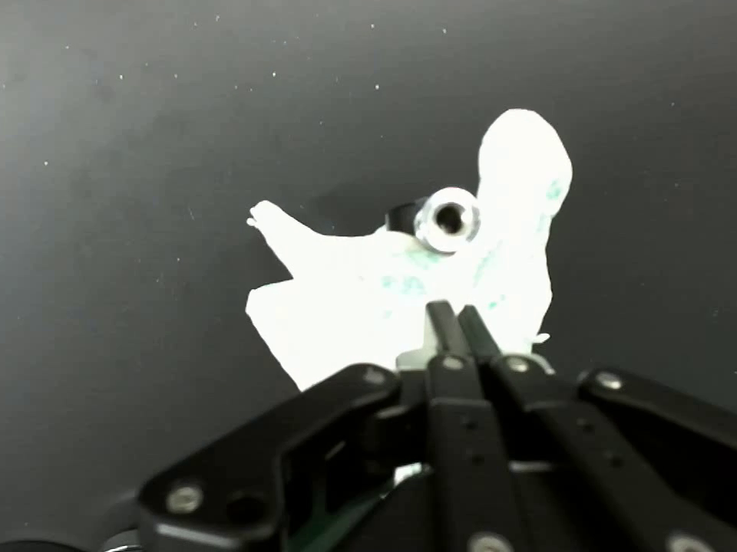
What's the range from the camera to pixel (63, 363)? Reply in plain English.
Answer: Looking through the camera, pixel (63, 363) is about 35.0 cm away.
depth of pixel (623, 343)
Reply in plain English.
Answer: Measured from the camera, pixel (623, 343) is 37.0 cm away.
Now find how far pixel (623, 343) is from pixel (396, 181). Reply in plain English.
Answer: Pixel (396, 181) and pixel (623, 343) are 18.4 cm apart.
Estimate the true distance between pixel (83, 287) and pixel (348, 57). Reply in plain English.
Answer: The vector from pixel (83, 287) to pixel (348, 57) has a length of 20.7 cm.
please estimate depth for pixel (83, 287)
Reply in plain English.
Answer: The distance between the camera and pixel (83, 287) comes out to 33.6 cm.
